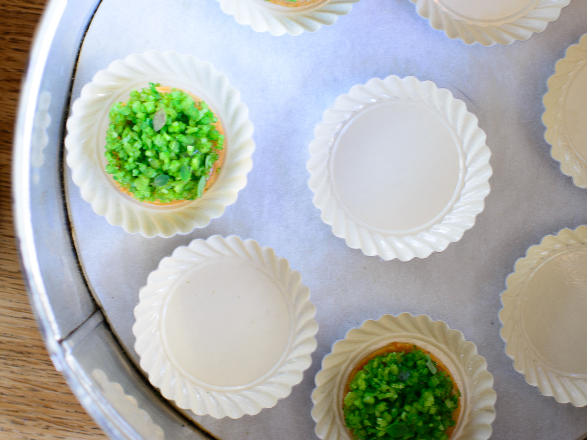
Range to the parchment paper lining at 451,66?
approximately 28.5 cm
